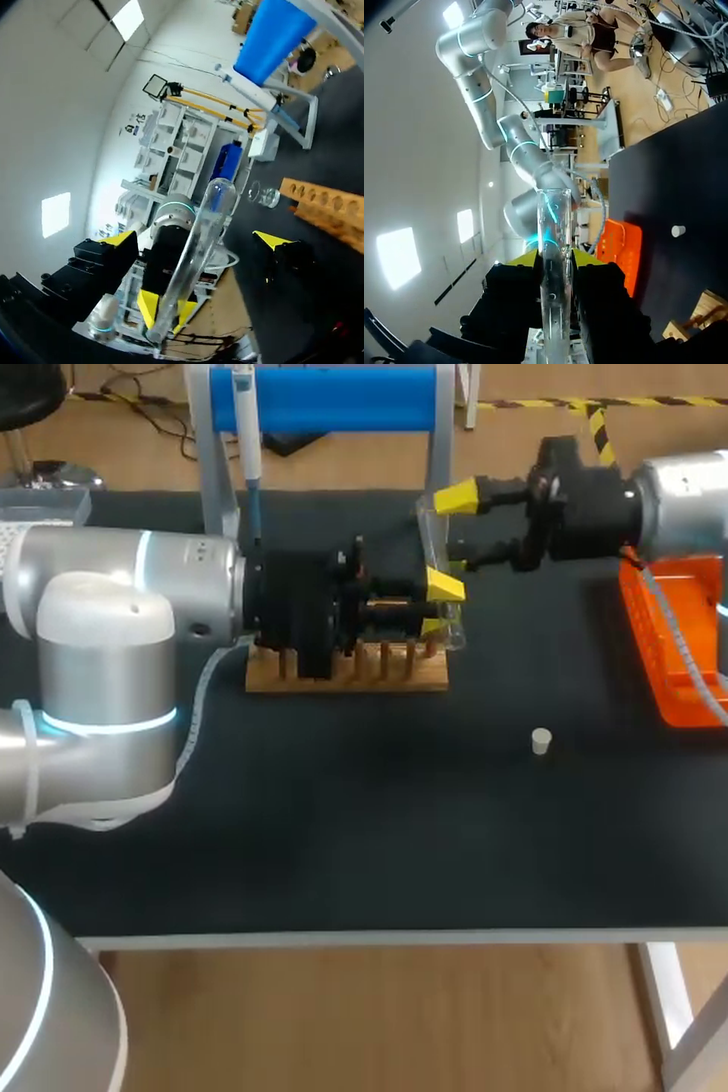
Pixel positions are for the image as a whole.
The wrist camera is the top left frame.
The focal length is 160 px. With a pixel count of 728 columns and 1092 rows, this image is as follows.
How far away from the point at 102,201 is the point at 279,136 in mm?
2847

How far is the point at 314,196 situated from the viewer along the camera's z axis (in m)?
0.19

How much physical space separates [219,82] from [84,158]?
8.064 feet

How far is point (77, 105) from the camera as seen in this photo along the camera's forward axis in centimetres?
156.9

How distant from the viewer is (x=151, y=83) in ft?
5.06

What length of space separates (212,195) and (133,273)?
2.63m

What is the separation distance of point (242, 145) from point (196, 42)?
2.18m

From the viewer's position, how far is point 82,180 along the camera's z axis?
2.33m

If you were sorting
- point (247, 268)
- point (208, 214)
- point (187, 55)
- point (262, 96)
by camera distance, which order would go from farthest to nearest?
point (187, 55), point (247, 268), point (262, 96), point (208, 214)

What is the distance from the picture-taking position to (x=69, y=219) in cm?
220.5

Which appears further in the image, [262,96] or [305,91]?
[305,91]

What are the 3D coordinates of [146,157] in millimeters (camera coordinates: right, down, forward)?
(-462, -311, 1993)

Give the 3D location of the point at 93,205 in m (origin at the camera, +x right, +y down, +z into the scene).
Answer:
(-1.672, 0.440, 2.671)

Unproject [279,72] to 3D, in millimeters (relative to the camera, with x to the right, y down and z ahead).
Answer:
(1669, -1917, 1928)

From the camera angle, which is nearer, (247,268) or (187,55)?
(247,268)

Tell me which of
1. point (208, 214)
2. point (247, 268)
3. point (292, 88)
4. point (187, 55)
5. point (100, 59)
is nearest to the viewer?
point (208, 214)

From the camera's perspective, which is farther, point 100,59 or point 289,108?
point 100,59

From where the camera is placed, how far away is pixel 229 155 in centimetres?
176.5

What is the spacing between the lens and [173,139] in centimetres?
187.0

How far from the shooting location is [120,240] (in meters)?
0.08

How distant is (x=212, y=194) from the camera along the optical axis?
106 millimetres

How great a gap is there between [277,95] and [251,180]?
7.732 ft

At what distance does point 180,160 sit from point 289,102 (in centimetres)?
140.1
